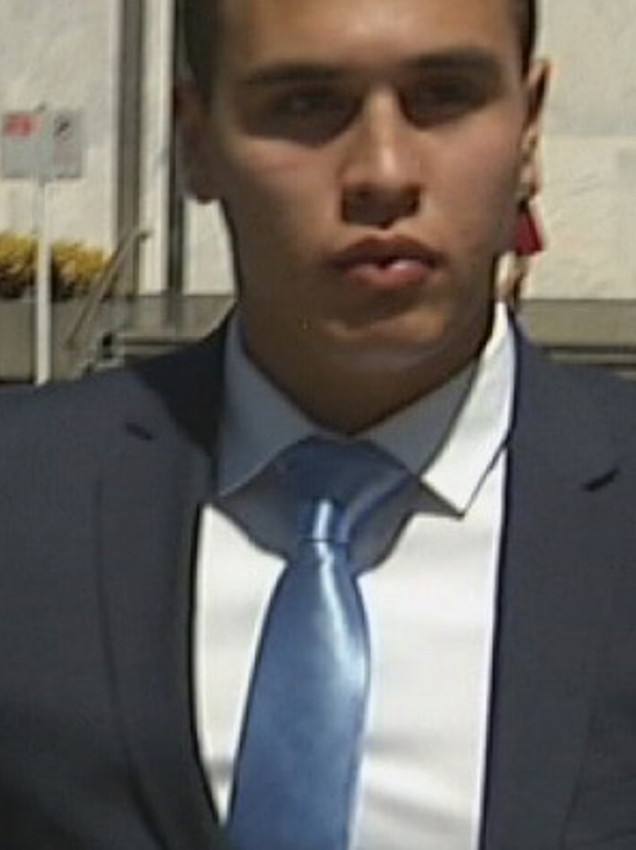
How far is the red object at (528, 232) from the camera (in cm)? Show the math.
Endpoints: (531, 201), (523, 258)
Actual size: about 37.9 cm
Apparent size = sqrt((531 - 523)^2 + (258 - 201)^2) = 58 px
Focal length: about 2680 px
Distance = focal length * actual size / apparent size = 2680 * 37.9 / 58 = 1751.2 cm
